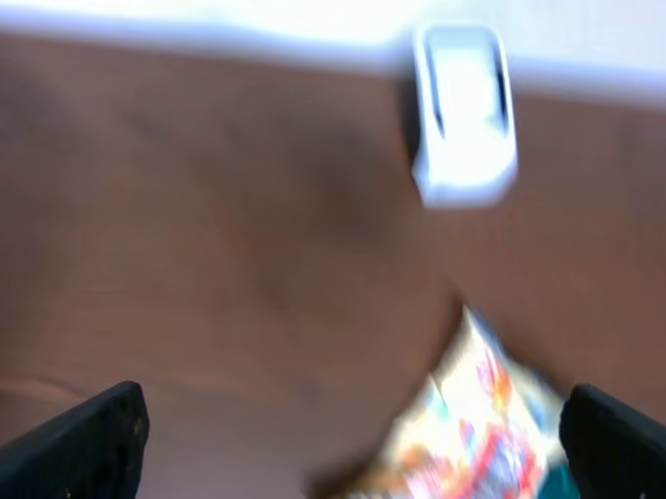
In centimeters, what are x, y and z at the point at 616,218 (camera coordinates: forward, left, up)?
(46.0, -29.9, 3.3)

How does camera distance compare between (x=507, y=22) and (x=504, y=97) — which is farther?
(x=507, y=22)

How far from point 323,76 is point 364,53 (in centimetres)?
5.8

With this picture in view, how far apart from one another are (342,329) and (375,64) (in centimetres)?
28.8

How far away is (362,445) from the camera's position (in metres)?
0.350

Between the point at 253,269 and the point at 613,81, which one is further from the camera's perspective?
the point at 613,81

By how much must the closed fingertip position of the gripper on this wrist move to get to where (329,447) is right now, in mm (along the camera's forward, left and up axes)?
(251, 5, -118)

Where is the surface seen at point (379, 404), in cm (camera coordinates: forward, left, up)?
(36.2, -3.8, -12.5)

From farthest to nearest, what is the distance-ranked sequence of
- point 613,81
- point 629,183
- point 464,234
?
point 613,81 → point 629,183 → point 464,234

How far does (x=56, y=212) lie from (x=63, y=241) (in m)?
0.027

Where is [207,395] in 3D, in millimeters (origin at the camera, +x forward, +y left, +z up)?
(348, 96, -112)

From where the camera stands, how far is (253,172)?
16.46 inches

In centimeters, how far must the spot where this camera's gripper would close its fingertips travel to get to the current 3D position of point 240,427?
27.7

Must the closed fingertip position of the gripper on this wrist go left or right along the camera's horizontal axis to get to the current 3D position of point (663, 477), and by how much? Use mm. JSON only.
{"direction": "right", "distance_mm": 46}

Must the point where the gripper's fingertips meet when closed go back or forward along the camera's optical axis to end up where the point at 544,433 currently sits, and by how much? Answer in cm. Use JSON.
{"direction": "forward", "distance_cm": 21.3}

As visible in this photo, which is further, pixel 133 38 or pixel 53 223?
pixel 133 38

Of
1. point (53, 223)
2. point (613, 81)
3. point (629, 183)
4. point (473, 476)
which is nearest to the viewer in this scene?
point (473, 476)

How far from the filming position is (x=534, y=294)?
0.415 metres

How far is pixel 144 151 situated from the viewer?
0.410 m

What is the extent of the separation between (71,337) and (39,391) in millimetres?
42

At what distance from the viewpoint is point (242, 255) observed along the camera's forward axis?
389 mm

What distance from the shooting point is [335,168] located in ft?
1.415

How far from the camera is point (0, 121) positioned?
40.1 centimetres

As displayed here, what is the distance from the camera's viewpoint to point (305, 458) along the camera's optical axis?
0.341 meters

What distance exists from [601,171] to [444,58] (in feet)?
0.756

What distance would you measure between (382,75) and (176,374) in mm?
355

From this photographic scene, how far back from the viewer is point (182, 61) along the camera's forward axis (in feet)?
1.472
